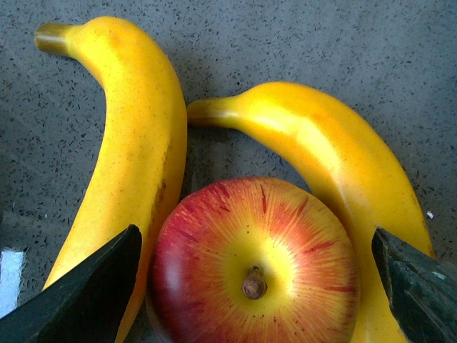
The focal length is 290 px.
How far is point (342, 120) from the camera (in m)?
0.13
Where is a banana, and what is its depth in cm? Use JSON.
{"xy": [346, 164], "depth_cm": 12.6}
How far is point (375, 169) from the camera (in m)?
0.12
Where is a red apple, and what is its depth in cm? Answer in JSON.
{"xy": [253, 264], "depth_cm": 8.6}
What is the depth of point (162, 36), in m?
0.20
